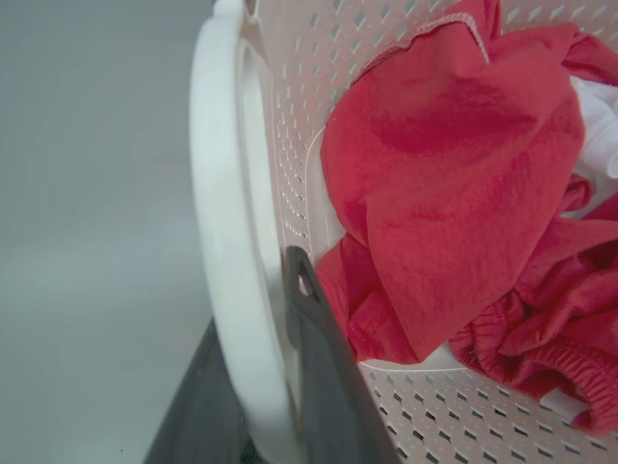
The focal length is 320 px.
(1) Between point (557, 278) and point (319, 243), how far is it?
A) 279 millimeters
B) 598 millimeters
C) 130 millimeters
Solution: C
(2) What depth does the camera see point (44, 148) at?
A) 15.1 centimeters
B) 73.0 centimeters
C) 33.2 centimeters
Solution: C
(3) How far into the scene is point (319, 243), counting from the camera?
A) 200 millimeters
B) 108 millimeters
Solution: A
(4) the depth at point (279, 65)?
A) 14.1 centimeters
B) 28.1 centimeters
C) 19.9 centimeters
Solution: A
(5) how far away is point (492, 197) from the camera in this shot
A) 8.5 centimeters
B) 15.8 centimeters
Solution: B
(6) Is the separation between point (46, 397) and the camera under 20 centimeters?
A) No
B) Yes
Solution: A
